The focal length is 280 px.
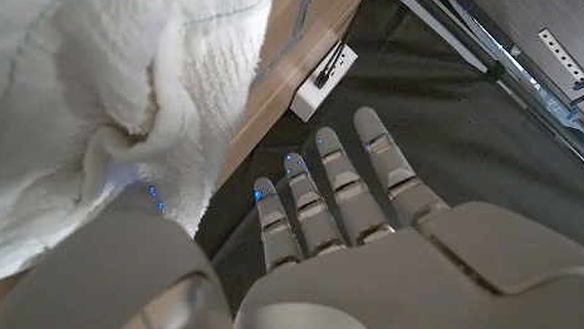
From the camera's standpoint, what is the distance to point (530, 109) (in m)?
0.580

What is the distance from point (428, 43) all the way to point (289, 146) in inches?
14.56

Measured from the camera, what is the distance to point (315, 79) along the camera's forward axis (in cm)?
60.4

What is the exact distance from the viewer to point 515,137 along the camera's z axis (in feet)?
1.918

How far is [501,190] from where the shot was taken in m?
0.572

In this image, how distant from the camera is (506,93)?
597mm

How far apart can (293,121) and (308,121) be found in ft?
0.114

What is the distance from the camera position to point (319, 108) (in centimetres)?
64.8

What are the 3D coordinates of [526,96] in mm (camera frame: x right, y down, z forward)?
(477, -126, 579)

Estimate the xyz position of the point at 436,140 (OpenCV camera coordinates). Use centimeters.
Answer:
(31.0, -4.6, 60.4)

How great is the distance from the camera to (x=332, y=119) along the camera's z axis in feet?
2.103

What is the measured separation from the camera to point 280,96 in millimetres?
503

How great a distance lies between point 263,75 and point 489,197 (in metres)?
0.519

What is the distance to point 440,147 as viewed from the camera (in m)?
0.600

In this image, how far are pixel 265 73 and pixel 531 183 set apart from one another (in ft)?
1.914

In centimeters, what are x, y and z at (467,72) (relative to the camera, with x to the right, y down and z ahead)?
(37.9, -18.1, 61.8)

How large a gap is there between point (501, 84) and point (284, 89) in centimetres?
46.2

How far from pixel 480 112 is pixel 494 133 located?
5.0 cm
